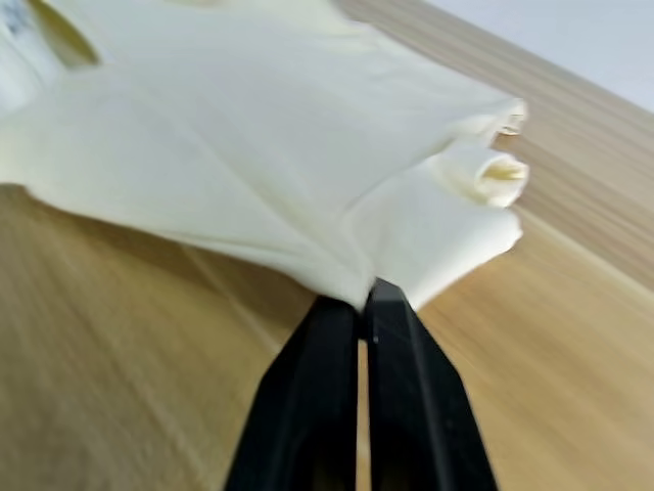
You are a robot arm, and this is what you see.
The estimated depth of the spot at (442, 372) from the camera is 61 mm.
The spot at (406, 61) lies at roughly 273 mm from the camera.
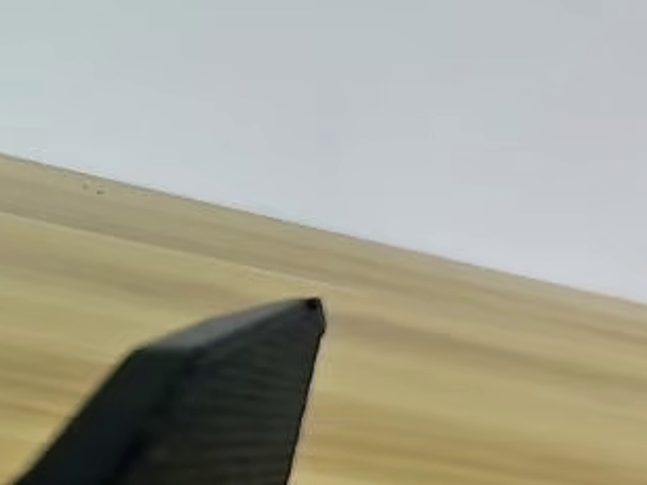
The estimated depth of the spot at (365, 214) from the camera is 609 mm.
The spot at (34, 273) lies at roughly 447 mm from the camera.
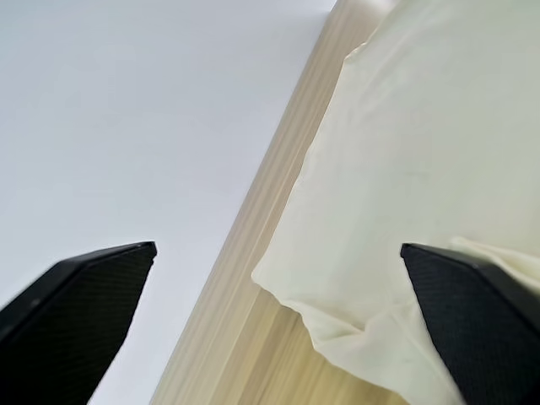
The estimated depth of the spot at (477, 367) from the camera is 60 mm.
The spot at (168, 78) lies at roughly 572 mm from the camera.
